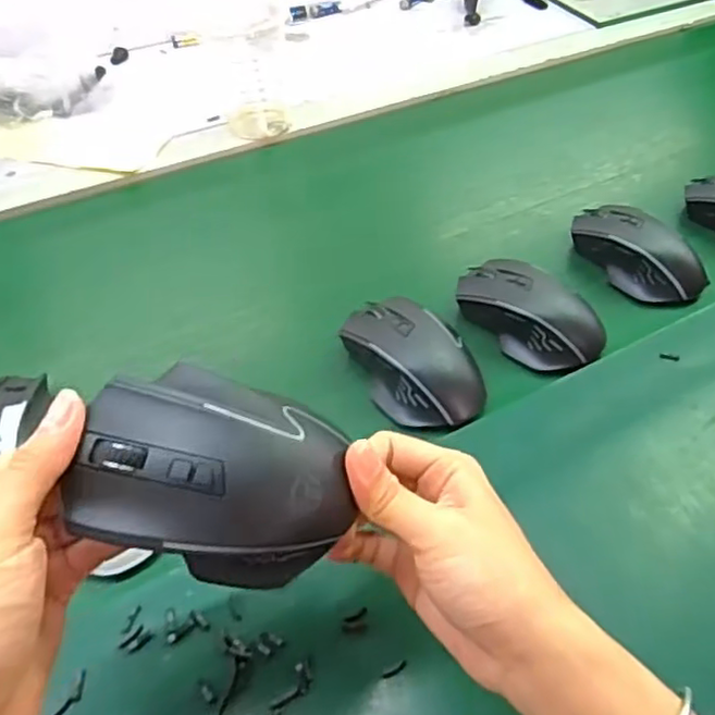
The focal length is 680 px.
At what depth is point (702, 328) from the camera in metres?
0.48

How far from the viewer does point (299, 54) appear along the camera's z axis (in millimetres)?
842

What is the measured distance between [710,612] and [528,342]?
199 mm

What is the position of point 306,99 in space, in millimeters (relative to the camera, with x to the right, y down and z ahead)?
(-59, -301, 770)

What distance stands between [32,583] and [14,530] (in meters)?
0.02

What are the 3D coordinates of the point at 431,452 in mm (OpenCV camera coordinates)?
(37, 43, 337)

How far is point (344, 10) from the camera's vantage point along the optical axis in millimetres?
904

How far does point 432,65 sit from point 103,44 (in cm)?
41.1

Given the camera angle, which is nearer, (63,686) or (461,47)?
(63,686)

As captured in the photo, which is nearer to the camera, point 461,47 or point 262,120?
point 262,120

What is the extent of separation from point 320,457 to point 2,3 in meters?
0.77

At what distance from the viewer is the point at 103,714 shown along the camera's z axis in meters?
0.38

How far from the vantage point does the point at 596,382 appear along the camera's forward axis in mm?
463

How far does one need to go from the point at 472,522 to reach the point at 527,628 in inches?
1.73

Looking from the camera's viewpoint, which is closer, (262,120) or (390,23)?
(262,120)

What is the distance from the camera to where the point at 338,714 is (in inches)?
14.45

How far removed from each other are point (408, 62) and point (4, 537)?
71.8 centimetres

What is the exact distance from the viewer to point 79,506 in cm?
29.3

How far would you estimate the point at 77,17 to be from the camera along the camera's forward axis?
2.691 feet

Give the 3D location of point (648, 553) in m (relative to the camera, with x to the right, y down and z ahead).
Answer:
(0.170, 0.112, 0.401)

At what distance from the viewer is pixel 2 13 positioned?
793mm

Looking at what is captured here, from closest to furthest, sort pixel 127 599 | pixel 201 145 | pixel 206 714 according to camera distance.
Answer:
pixel 206 714 < pixel 127 599 < pixel 201 145

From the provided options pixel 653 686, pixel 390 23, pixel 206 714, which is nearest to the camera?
pixel 653 686
